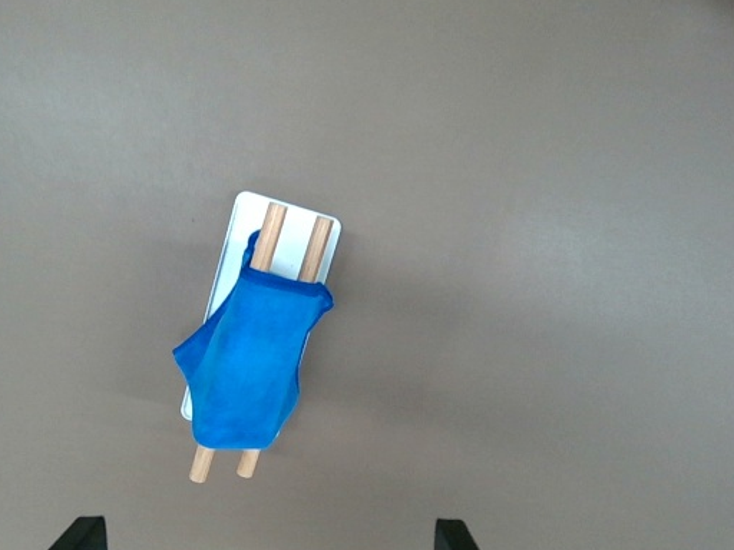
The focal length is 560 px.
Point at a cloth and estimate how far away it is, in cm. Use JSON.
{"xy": [238, 364], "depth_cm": 44.3}
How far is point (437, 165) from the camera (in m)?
0.552
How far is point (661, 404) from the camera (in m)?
0.638
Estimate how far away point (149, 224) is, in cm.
54.2
